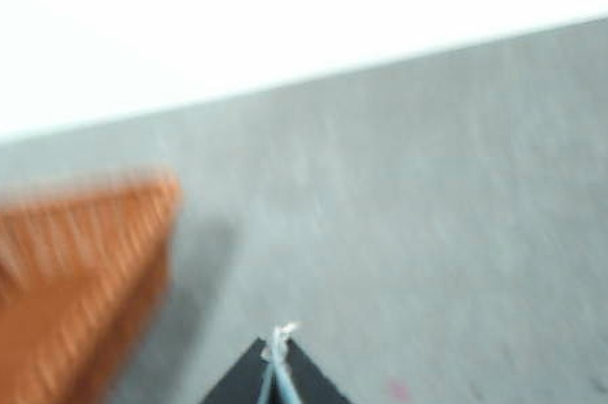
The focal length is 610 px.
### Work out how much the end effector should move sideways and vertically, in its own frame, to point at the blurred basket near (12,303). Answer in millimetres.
203 mm to the left / 149 mm down.

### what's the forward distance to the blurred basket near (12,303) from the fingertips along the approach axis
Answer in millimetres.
303 mm.

